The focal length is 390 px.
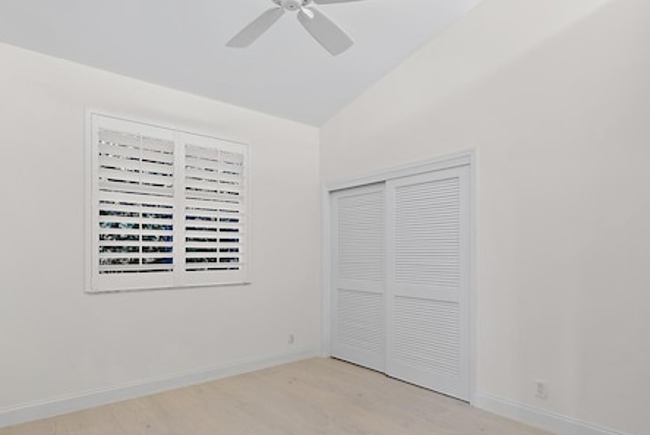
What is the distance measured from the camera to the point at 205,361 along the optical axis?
350 centimetres

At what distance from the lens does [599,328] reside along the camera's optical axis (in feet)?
8.11

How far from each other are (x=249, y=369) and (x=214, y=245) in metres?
1.32

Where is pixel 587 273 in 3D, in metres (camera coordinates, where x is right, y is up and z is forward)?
(1.70, -0.37, 2.56)

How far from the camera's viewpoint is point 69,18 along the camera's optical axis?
268cm

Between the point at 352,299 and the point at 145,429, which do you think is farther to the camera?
the point at 352,299

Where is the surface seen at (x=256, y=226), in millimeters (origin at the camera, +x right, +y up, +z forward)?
(-721, -109, 4023)

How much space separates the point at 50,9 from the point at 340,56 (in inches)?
85.0

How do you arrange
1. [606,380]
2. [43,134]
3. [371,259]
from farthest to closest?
[371,259]
[43,134]
[606,380]

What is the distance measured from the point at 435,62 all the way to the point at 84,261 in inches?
133

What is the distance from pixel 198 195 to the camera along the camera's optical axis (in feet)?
11.8

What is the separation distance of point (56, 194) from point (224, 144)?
1524 mm

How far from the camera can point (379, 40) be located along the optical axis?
351 centimetres

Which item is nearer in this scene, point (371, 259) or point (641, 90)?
point (641, 90)

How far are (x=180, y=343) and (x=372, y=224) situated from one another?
2.21m

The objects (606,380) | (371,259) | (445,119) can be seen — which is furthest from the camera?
(371,259)

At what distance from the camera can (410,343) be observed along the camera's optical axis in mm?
3552

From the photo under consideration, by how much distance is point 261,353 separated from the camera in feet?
12.8

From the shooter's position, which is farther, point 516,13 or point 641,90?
point 516,13

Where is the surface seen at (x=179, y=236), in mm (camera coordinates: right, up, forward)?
(-1322, -184, 3435)

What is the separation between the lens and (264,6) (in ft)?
9.56

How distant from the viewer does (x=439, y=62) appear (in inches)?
139

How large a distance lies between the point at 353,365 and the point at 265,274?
138 cm
